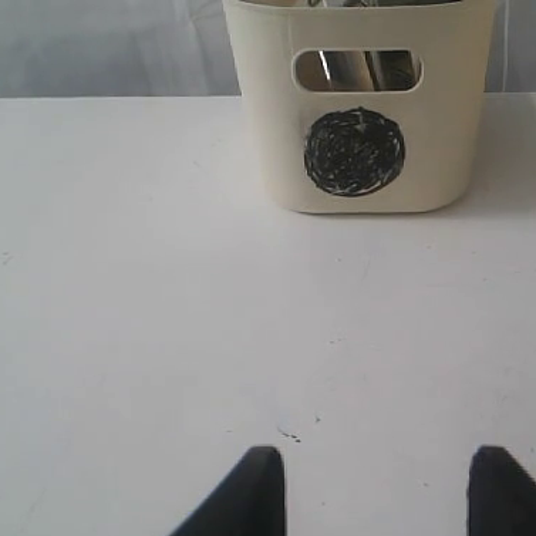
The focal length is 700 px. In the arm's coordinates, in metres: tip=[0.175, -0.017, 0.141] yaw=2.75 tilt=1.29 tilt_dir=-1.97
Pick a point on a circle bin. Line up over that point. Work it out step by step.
Circle bin: at (390, 149)
Going straight down, the gripper lands: below the image
Error right in the image ≈ 0.014 m
Error up in the image ≈ 0.354 m
Image right, in the arm's axes = (cos(yaw), sin(yaw)) = (cos(2.75), sin(2.75)) = (-0.924, 0.382)
Image up, in the arm's axes = (-sin(yaw), cos(yaw)) = (-0.382, -0.924)
Move = error right × image right + error up × image up = 0.014 × (-0.924, 0.382) + 0.354 × (-0.382, -0.924) = (-0.148, -0.322) m
Target = tip + move = (0.175, -0.017) + (-0.148, -0.322) = (0.027, -0.339) m
Length of the move = √((-0.148)² + (-0.322)²) = 0.354 m
Lined up before the move (within 0.02 m)? 0.354 ≥ 0.02, so no
